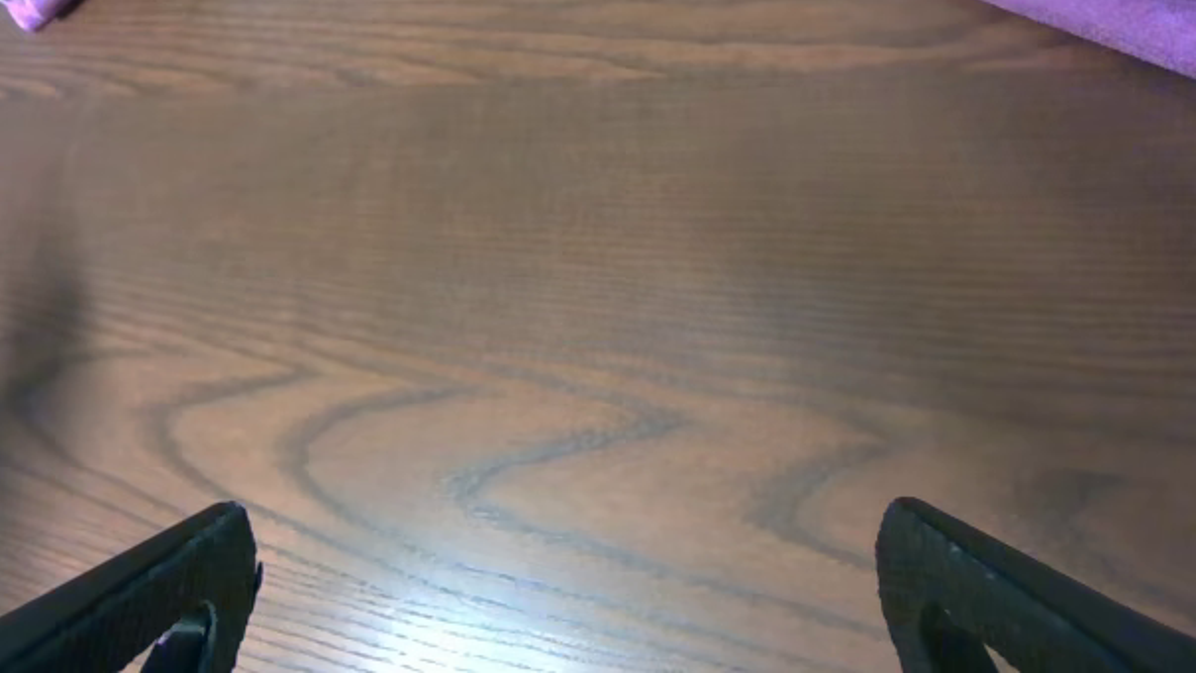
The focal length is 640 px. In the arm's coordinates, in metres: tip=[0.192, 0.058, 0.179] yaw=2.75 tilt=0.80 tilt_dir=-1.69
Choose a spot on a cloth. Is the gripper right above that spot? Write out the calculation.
Cloth: pixel (1127, 16)
Where the gripper would land: (680, 542)
Gap right in the image ≈ 0.197 m
Gap up in the image ≈ 0.208 m
Image right, in the arm's axes = (cos(yaw), sin(yaw)) = (cos(2.75), sin(2.75)) = (-0.924, 0.382)
Image up, in the arm's axes = (-sin(yaw), cos(yaw)) = (-0.382, -0.924)
Move = gap right * image right + gap up * image up = 0.197 * (-0.924, 0.382) + 0.208 * (-0.382, -0.924) = (-0.261, -0.117) m
New position = tip + move = (0.192, 0.058) + (-0.261, -0.117) = (-0.069, -0.059) m
Length of the move = sqrt((-0.261)^2 + (-0.117)^2) = 0.286 m
Lined up (within 0.02 m)? 0.286 >= 0.02, so no
